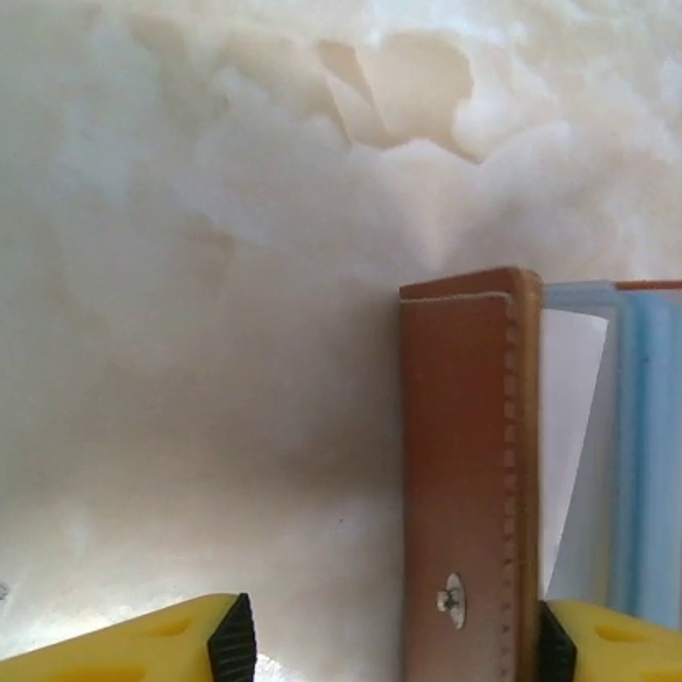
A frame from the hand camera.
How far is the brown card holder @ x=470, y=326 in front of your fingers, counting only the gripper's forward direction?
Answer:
27 millimeters or so.
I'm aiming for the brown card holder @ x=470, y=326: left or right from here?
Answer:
Should be right.
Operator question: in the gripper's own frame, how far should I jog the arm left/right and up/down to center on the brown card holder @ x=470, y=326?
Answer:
The gripper should go 12 millimeters to the right and 37 millimeters up.
